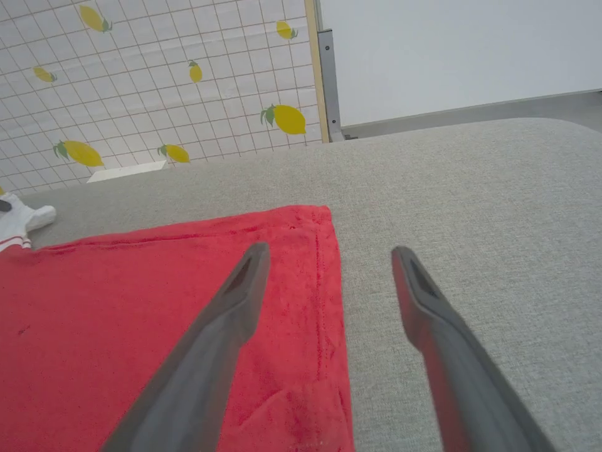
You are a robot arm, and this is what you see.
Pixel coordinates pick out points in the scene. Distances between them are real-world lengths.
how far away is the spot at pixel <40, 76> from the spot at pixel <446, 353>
around 36.5 inches
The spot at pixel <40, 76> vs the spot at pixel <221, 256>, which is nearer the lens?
the spot at pixel <221, 256>
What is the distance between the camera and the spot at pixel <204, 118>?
around 29.5 inches
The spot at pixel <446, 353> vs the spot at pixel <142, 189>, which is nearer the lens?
the spot at pixel <446, 353>
